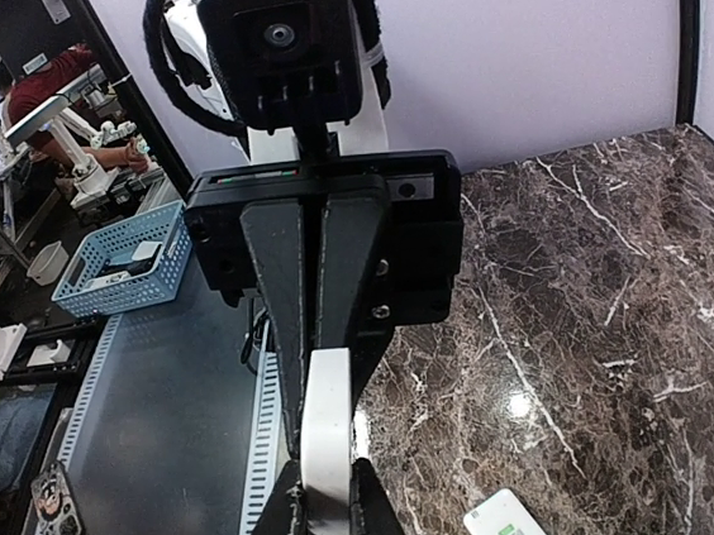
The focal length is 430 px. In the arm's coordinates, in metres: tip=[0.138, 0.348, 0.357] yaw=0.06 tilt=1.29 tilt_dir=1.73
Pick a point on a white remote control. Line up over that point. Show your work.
White remote control: at (503, 526)
Spot straight below the gripper: (327, 476)
Offset right in the picture ≈ 0.058 m
Offset up in the picture ≈ 0.039 m (measured in the arm's xy plane; from this camera angle, the point appears below the landing spot)
Picture right, in the arm's axes = (cos(yaw), sin(yaw)) = (cos(0.06), sin(0.06)) = (0.998, 0.060)
Picture up, in the arm's axes = (-sin(yaw), cos(yaw)) = (-0.060, 0.998)
Move = offset right × picture right + offset up × picture up = 0.058 × (0.998, 0.060) + 0.039 × (-0.060, 0.998) = (0.056, 0.042) m
Goal = tip + move = (0.138, 0.348) + (0.056, 0.042) = (0.194, 0.390) m
Length of the move = √(0.056² + 0.042²) = 0.070 m
Already lined up (within 0.02 m)? 0.070 ≥ 0.02, so no
